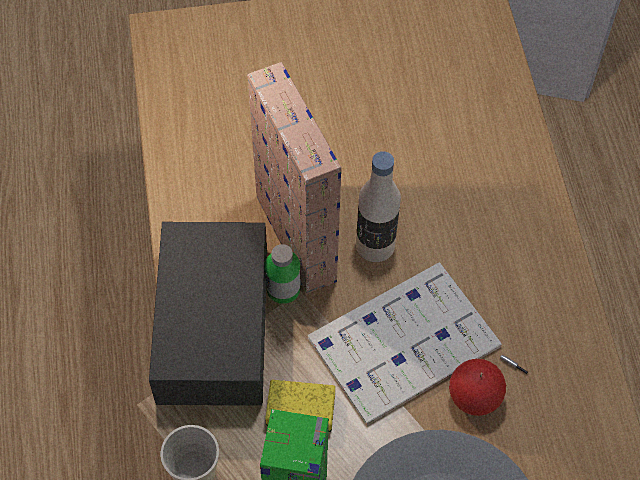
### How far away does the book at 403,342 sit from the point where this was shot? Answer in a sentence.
The estimated depth of the book at 403,342 from the camera is 1.75 meters.

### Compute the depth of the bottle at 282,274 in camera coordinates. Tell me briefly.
The bottle at 282,274 is at a depth of 1.72 meters.

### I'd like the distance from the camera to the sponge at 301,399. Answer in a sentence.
The photo places the sponge at 301,399 at a depth of 1.68 meters.

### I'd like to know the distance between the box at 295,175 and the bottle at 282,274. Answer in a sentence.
The distance from the box at 295,175 to the bottle at 282,274 is 0.20 meters.

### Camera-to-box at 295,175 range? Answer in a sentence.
The box at 295,175 lies at roughly 1.57 meters from the camera.

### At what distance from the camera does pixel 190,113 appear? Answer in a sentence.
From where the picture was taken, pixel 190,113 is about 1.96 meters away.

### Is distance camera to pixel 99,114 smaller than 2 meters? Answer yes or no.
no

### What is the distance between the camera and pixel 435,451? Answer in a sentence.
From the viewpoint of this photo, pixel 435,451 is 1.66 meters away.

